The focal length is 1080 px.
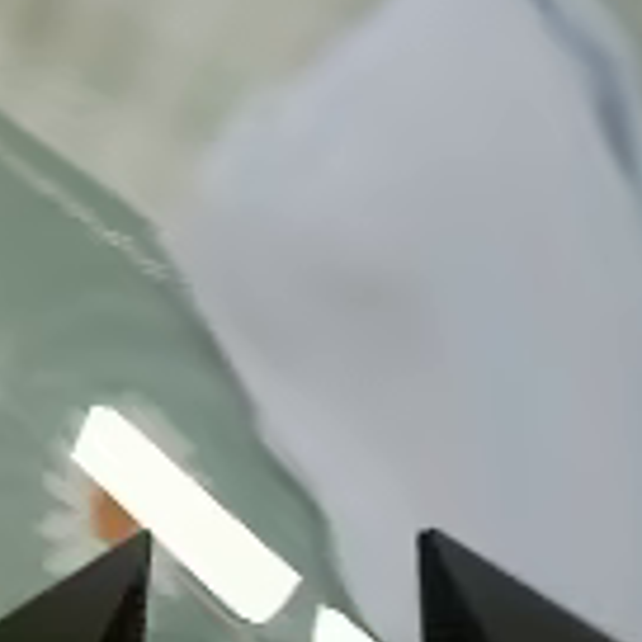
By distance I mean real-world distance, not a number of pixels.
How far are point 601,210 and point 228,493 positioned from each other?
0.21m

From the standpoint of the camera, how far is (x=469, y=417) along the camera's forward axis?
39.6 cm

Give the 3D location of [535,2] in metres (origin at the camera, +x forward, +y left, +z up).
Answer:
(0.373, -0.072, 0.108)

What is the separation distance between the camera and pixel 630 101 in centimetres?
35.1

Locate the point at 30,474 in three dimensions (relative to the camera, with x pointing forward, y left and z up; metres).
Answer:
(0.576, 0.157, -0.083)

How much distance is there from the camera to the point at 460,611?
0.17m

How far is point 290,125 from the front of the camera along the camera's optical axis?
446 millimetres

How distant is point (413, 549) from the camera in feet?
1.36

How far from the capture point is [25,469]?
578 mm

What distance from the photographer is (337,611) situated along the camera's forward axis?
440 millimetres

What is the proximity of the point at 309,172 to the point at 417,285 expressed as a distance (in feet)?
0.23

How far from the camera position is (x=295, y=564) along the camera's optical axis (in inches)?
17.87

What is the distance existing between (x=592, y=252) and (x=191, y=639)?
0.868 feet

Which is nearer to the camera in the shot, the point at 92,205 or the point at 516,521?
the point at 516,521

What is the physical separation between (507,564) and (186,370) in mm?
178

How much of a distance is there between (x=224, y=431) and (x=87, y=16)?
21.7 cm

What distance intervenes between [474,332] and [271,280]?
0.10 metres

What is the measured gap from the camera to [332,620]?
0.44 meters

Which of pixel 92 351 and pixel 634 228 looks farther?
pixel 92 351

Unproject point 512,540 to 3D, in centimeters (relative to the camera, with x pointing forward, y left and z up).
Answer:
(38.6, -6.8, -7.8)
